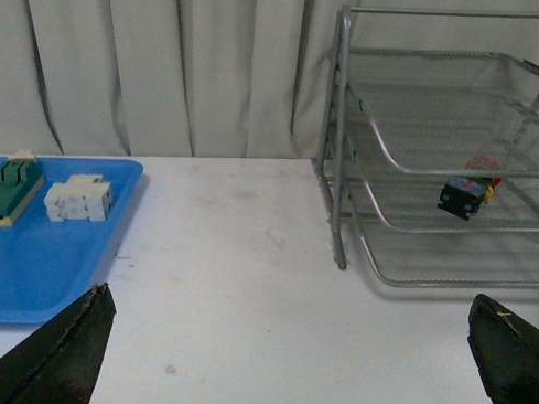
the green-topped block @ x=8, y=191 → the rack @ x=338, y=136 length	43.6 cm
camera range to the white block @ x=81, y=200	56.6 cm
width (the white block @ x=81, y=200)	8.5 cm
